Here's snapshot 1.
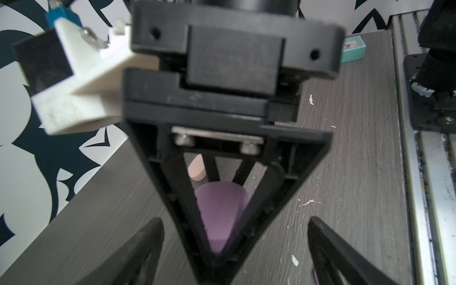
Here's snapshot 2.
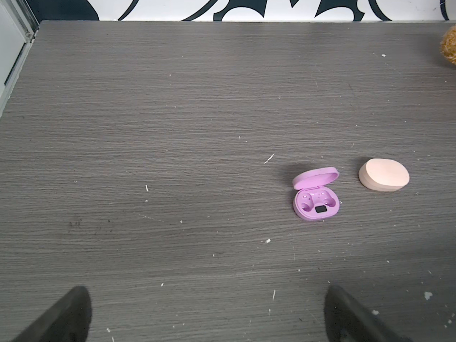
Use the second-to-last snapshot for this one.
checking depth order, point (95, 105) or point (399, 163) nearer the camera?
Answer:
point (95, 105)
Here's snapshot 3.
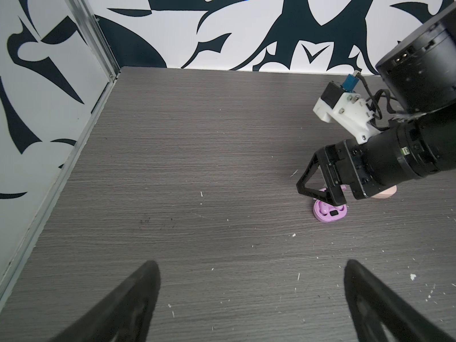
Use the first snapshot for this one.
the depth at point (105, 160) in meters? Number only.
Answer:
0.554
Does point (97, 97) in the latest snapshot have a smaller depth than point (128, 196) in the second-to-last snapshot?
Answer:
no
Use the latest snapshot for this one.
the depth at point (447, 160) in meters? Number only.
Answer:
0.151
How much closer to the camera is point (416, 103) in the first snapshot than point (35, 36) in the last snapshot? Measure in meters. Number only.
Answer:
0.120
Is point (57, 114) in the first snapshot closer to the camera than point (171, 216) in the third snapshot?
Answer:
yes
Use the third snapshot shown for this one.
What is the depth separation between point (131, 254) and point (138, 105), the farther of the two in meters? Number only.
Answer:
0.178
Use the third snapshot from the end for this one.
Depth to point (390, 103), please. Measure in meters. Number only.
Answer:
0.311
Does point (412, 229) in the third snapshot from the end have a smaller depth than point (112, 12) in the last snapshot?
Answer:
yes
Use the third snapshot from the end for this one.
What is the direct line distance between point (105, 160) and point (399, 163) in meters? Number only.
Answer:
0.768
